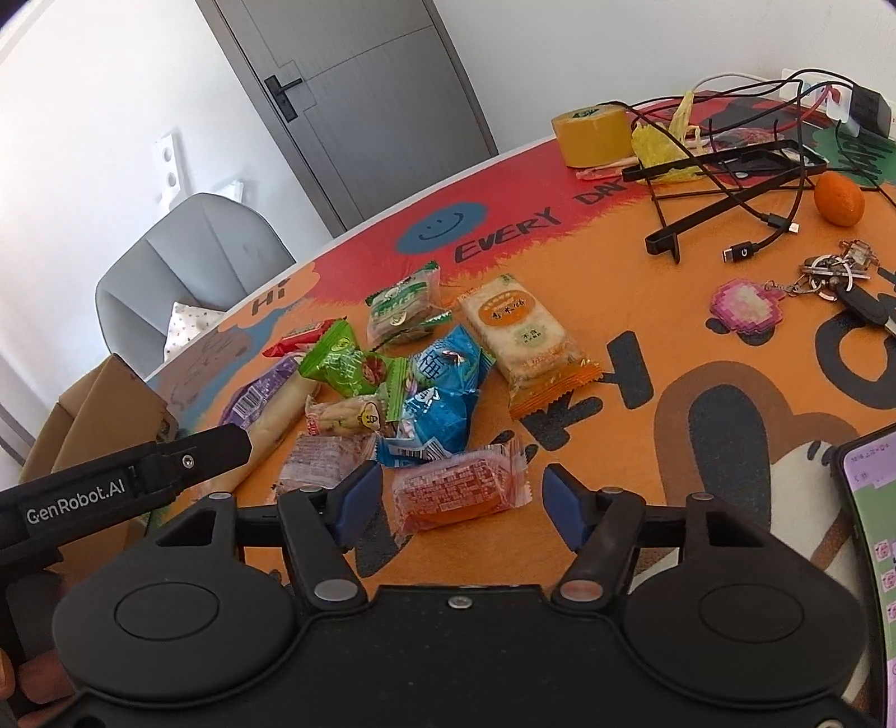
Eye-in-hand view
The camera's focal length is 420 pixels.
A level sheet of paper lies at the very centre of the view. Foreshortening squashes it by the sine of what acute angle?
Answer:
40°
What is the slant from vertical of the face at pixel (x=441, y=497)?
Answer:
35°
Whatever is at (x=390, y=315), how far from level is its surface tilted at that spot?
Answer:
6°
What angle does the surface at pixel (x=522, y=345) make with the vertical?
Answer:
88°
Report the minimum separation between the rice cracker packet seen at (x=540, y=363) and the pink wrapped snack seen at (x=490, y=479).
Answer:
1.2 cm
